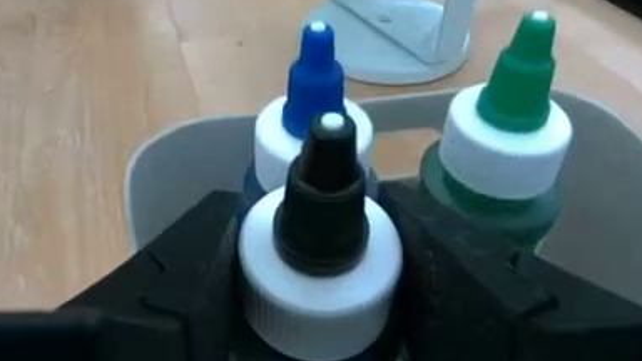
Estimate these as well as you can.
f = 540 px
Q: aim check on the green-tipped bottle near (495, 159), tolerance 20mm
Answer yes or no.
A: No
Q: Does the TCP fall short of the green-tipped bottle near (495, 159) after 30mm along its heading? Answer yes or no.
A: No
